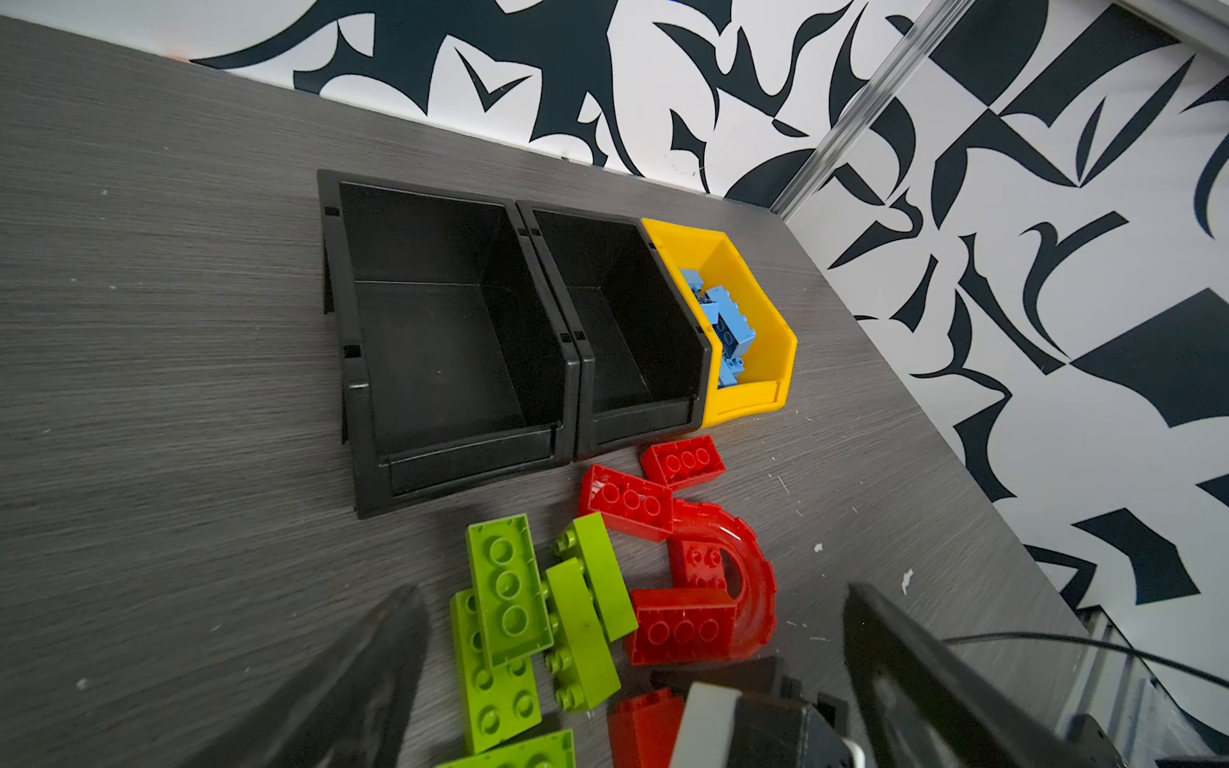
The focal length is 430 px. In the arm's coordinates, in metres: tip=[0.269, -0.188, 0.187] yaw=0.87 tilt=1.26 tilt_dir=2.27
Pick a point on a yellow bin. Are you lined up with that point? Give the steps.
Yellow bin: pixel (693, 249)
Spot straight below the gripper: (469, 711)
Error right in the image ~ 0.138 m
Error up in the image ~ 0.375 m
Image right, in the arm's axes = (cos(yaw), sin(yaw)) = (cos(0.87), sin(0.87)) = (0.645, 0.764)
Image up, in the arm's axes = (-sin(yaw), cos(yaw)) = (-0.764, 0.645)
Move = error right * image right + error up * image up = 0.138 * (0.645, 0.764) + 0.375 * (-0.764, 0.645) = (-0.197, 0.347) m
New position = tip + move = (0.269, -0.188) + (-0.197, 0.347) = (0.072, 0.159) m
Length of the move = sqrt((-0.197)**2 + 0.347**2) = 0.399 m
Lined up (within 0.02 m)? 0.399 >= 0.02, so no
